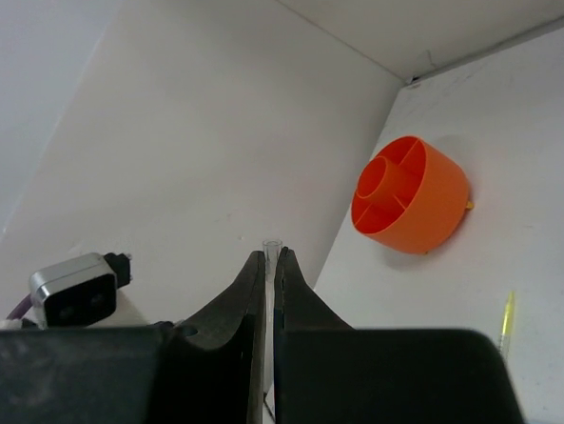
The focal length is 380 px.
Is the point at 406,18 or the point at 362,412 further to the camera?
the point at 406,18

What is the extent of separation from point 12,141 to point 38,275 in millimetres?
536

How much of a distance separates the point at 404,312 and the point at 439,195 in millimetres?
170

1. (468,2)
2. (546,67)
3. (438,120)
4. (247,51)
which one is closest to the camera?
(546,67)

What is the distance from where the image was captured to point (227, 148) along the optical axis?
0.726 meters

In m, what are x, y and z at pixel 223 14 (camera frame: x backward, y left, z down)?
(-0.711, 0.110, -0.375)

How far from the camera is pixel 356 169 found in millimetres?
802

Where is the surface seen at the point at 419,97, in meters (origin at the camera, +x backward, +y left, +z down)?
(-0.706, -0.263, -0.217)

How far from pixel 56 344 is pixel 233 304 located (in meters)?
0.058

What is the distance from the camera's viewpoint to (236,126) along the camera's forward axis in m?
0.729

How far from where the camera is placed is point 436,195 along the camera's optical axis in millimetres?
435

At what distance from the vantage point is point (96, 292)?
232 millimetres

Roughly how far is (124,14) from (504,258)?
2.327ft

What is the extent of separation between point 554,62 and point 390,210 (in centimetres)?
27.1

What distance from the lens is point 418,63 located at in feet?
2.413

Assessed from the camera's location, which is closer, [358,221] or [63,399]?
[63,399]

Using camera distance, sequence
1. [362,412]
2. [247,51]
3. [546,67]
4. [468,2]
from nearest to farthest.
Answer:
[362,412]
[546,67]
[468,2]
[247,51]

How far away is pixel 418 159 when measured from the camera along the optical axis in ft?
1.566

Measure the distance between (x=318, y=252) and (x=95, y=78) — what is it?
528 mm

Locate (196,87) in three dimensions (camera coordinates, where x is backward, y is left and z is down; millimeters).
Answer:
(-704, 160, -234)

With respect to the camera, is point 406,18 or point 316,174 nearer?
point 406,18

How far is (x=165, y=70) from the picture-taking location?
2.254ft

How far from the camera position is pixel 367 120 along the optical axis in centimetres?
80.5
